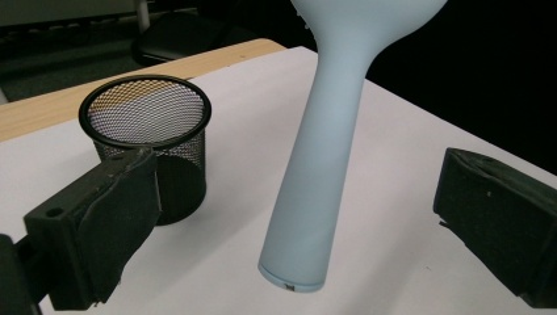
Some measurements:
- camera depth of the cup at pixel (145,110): 25 centimetres
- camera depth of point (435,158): 39 centimetres
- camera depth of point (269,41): 61 centimetres
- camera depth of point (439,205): 9 centimetres
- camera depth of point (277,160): 33 centimetres
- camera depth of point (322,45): 11 centimetres
